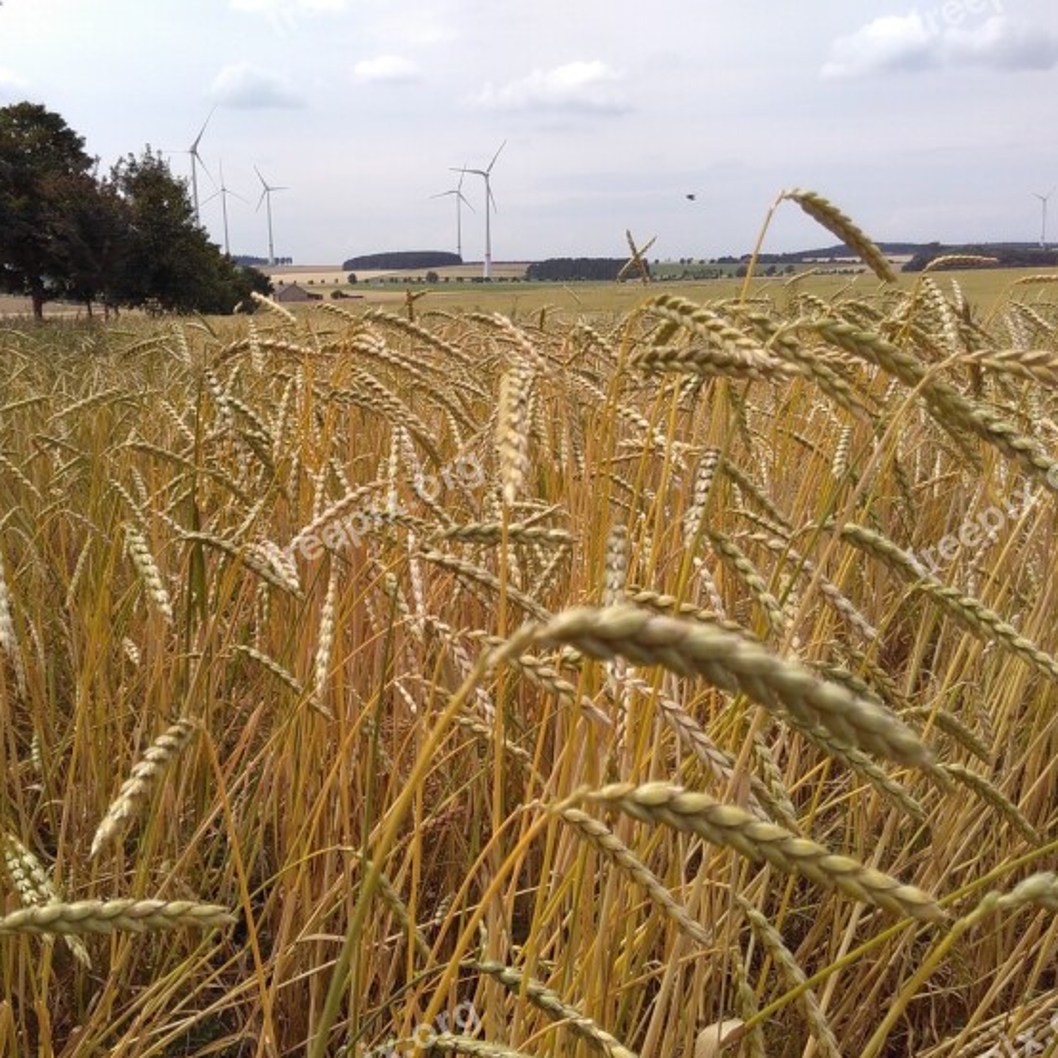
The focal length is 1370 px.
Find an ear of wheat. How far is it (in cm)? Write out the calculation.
Location: (768, 845)
Edges: (596, 791), (944, 913)
Size in the image = sqrt((944 - 596)^2 + (913 - 791)^2) = 369 px
Physical size: about 10.8 cm
Depth = focal length * physical size / size in the image = 1370 * 10.8 / 369 = 40.1 cm
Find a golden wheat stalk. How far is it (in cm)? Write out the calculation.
Location: (730, 671)
Edges: (524, 629), (929, 751)
Size in the image = sqrt((929 - 524)^2 + (751 - 629)^2) = 423 px
Physical size: about 10.2 cm
Depth = focal length * physical size / size in the image = 1370 * 10.2 / 423 = 33.0 cm
